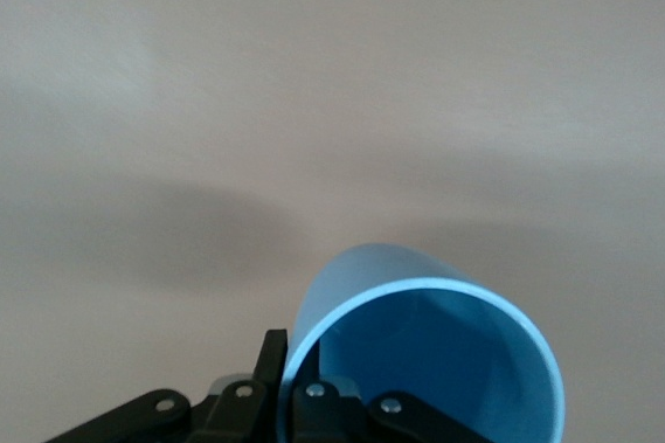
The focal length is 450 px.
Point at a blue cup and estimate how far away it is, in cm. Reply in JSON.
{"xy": [400, 322], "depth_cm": 24.8}
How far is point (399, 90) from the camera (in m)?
0.306
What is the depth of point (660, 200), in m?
0.327
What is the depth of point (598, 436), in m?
0.361
